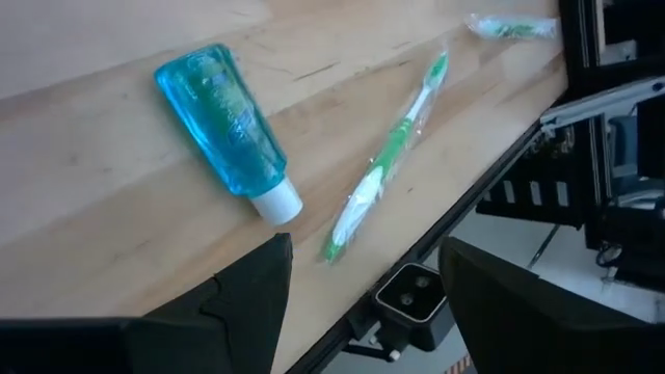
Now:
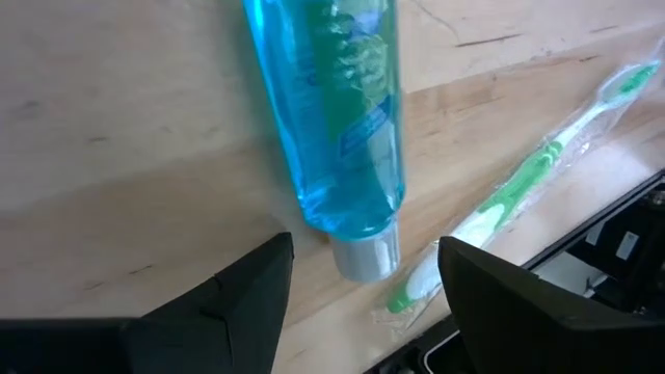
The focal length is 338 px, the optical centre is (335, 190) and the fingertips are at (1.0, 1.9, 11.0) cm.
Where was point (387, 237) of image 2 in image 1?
[285, 187]
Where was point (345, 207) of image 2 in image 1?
[248, 174]
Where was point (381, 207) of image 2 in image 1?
[268, 168]
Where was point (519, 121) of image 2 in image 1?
[368, 111]
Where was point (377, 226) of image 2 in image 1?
[273, 181]
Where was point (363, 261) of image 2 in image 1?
[275, 207]
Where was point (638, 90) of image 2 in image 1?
[443, 72]
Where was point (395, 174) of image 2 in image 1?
[270, 148]
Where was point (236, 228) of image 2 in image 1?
[194, 209]
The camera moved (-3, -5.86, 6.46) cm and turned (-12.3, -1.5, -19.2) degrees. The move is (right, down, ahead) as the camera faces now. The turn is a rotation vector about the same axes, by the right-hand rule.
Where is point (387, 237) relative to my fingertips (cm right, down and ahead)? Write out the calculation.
Match in image 1: (285, 187)
Lens distortion: small
With the camera's turn undone = (285, 187) rotated by (12.3, 1.5, 19.2) degrees = (309, 99)
Disparity in y = 99 - 237 = -138 px
Pixels from centre = 99 - 190 = -91 px
Depth = (focal length * move down - pixels from centre * move ahead) / disparity = (338 * (-5.86) - (-91) * 6.46) / (-138) = (-1980.68 - (-587.86)) / (-138) = -1392.82 / (-138) = 10.1 cm
Right of the camera = (x - centre x) * depth / focal length = (387 - 335) * 10.1 / 338 = 1.6 cm
Down from the camera = (y - centre y) * depth / focal length = (237 - 190) * 10.1 / 338 = 1.4 cm
Offset = (right, down, depth) - fingertips = (1.6, 1.4, 10.1) - (1.0, 1.9, 11.0) = (0.6, -0.5, -0.9) cm
Would the fingertips close on that exact spot? yes
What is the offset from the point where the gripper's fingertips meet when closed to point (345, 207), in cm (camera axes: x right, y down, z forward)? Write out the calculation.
Match in image 1: (248, 174)
Lens distortion: small
With the camera's turn undone = (248, 174) rotated by (12.3, 1.5, 19.2) degrees = (277, 73)
Disparity in y = 73 - 207 = -134 px
Pixels from centre = 73 - 190 = -117 px
Depth = (focal length * move down - pixels from centre * move ahead) / disparity = (338 * (-5.86) - (-117) * 6.46) / (-134) = (-1980.68 - (-755.82)) / (-134) = -1224.86 / (-134) = 9.1 cm
Right of the camera = (x - centre x) * depth / focal length = (345 - 335) * 9.1 / 338 = 0.3 cm
Down from the camera = (y - centre y) * depth / focal length = (207 - 190) * 9.1 / 338 = 0.5 cm
Offset = (right, down, depth) - fingertips = (0.3, 0.5, 9.1) - (1.0, 1.9, 11.0) = (-0.7, -1.4, -1.9) cm
Would the fingertips close on that exact spot? no
